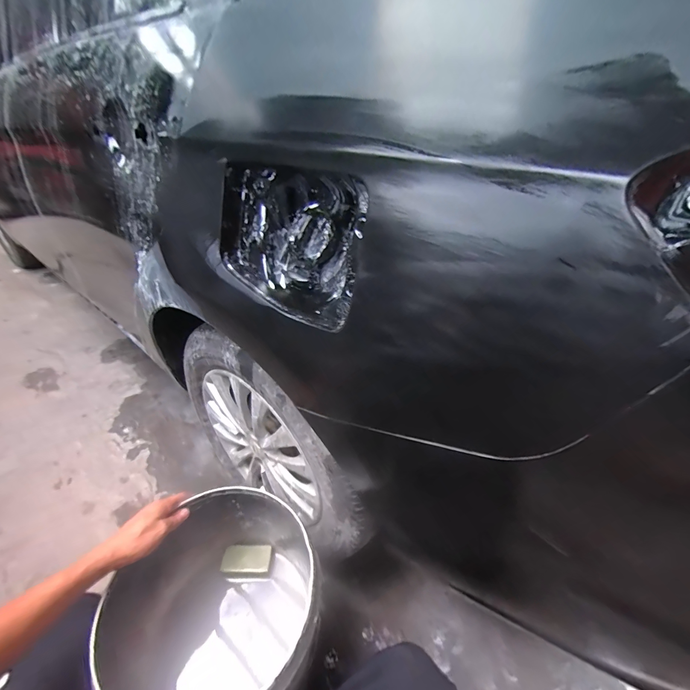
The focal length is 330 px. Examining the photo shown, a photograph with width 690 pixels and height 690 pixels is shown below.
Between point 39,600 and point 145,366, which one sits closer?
point 39,600

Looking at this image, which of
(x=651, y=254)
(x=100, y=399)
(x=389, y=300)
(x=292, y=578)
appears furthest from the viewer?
(x=100, y=399)

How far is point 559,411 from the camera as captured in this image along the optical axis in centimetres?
27.4

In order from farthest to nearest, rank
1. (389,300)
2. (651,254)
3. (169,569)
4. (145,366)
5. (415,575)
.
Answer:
(145,366)
(415,575)
(169,569)
(389,300)
(651,254)

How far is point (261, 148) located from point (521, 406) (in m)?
0.37

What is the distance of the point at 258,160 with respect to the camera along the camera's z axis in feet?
1.26

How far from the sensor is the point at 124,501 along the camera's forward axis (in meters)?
0.95

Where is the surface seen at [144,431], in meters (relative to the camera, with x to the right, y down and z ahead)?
(-0.709, 0.304, 1.175)

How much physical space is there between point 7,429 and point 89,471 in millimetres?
409

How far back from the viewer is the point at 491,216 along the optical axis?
0.26 metres

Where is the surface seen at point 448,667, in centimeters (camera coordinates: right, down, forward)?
(21.7, 67.3, 69.4)

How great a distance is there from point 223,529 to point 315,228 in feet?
1.99

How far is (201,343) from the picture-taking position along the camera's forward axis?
692mm

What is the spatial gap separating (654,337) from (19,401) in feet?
5.93

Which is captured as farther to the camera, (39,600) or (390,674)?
(390,674)

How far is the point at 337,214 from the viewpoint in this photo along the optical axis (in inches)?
17.06

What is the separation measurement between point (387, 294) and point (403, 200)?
8.5 cm

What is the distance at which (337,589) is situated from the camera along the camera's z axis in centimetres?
77.8

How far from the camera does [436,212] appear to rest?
279 millimetres

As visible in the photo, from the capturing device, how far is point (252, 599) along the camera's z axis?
7.042ft

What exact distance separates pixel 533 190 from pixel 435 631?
2.929 ft

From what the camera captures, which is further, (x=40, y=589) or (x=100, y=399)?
(x=100, y=399)

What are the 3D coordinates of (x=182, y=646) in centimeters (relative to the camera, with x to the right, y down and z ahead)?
(-33.9, 63.0, 69.5)
